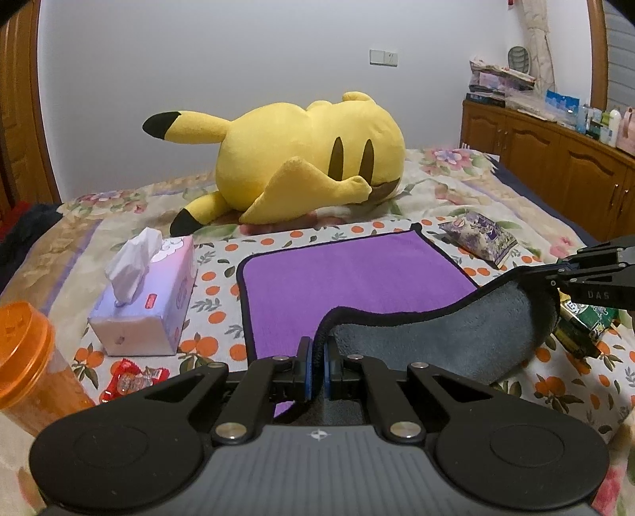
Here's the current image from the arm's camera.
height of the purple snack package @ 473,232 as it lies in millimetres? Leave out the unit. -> 39
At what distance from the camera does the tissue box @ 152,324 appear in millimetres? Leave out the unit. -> 246
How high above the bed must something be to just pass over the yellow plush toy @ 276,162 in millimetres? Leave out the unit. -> 204
